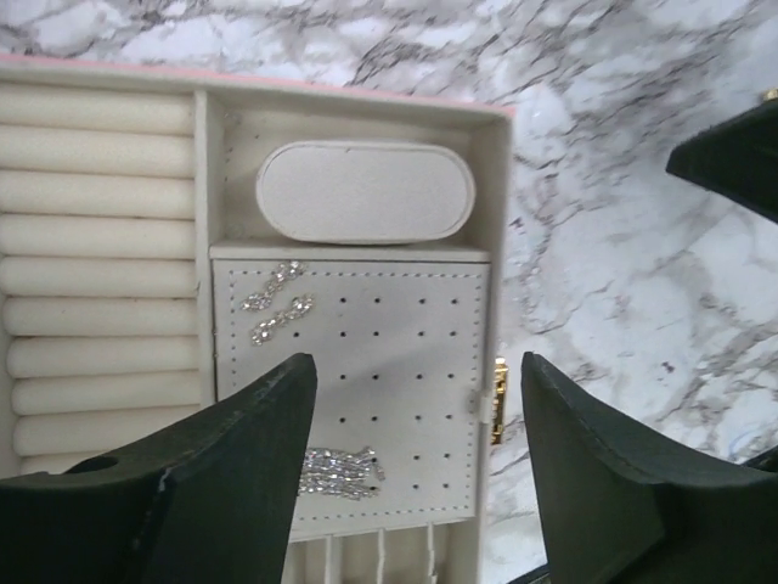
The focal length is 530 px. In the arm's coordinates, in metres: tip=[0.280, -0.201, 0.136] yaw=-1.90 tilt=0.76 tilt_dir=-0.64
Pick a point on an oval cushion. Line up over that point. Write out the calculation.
Oval cushion: at (366, 190)
Going straight down, the gripper lands at: (387, 332)
Gap right in the picture ≈ -0.007 m
Gap up in the picture ≈ 0.049 m
Picture right, in the arm's axes = (cos(yaw), sin(yaw)) = (cos(-1.90), sin(-1.90)) = (-0.323, -0.946)
Picture up, in the arm's axes = (-sin(yaw), cos(yaw)) = (0.946, -0.323)
Move = gap right × picture right + gap up × picture up = -0.007 × (-0.323, -0.946) + 0.049 × (0.946, -0.323) = (0.049, -0.009) m
Target = tip + move = (0.280, -0.201) + (0.049, -0.009) = (0.329, -0.210) m
Length of the move = √(0.049² + (-0.009)²) = 0.050 m
Lined up already (within 0.02 m)? 0.050 ≥ 0.02, so no
